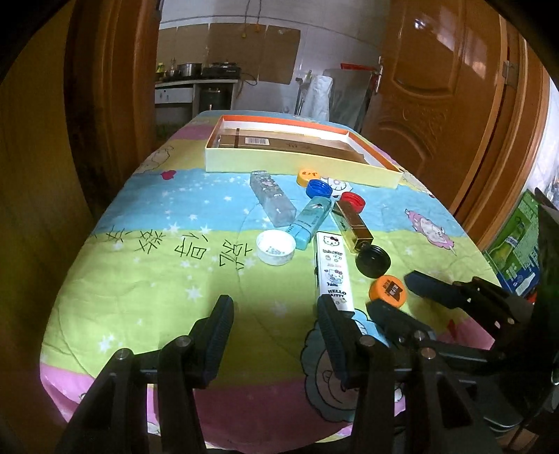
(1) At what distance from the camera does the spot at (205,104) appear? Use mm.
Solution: 1446 mm
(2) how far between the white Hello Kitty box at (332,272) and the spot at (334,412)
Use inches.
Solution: 3.8 in
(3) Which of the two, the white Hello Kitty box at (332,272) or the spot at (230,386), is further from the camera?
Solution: the white Hello Kitty box at (332,272)
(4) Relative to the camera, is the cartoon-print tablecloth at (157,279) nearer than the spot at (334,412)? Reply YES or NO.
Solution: NO
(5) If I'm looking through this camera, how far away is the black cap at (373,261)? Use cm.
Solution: 16.7 cm
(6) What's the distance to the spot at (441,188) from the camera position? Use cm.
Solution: 55.5 cm
